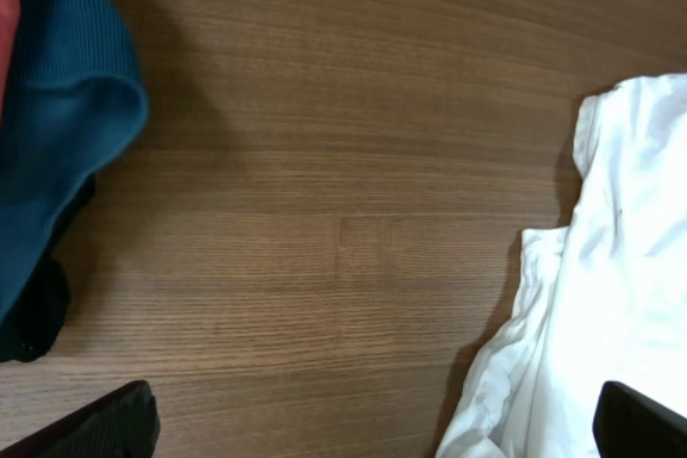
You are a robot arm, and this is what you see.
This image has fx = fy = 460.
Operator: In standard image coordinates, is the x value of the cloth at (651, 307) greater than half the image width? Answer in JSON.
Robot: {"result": "yes"}
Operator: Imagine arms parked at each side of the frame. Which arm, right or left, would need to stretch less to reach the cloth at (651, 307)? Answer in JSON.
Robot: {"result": "right"}
